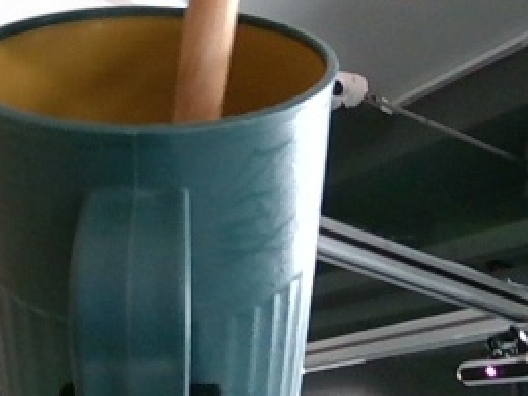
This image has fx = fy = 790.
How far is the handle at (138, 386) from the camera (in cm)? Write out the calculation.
Actual size ≈ 1.7 cm
Opposite edges: (76, 386), (187, 386)
Size in pixels = 187 − 76 = 111 px
Depth = focal length × actual size / size in pixels = 790 × 1.7 / 111 = 12.1 cm
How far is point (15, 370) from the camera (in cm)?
15.2
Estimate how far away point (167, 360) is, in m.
0.12
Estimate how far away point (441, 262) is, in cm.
104.2
